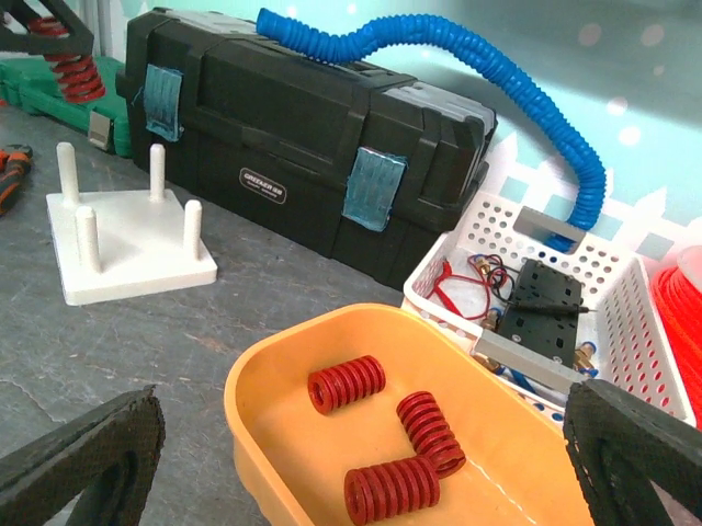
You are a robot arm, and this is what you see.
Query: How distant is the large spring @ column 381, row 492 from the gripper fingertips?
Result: 0.172m.
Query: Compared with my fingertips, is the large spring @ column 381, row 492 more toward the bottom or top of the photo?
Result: Bottom.
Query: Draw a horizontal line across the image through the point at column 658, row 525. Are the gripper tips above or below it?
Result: Above.
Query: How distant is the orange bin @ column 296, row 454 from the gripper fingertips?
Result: 0.201m.
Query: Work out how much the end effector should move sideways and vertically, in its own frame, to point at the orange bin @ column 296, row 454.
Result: 0.036m to the left and 0.160m down.
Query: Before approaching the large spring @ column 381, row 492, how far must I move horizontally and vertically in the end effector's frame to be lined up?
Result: 0.016m to the right and 0.150m down.
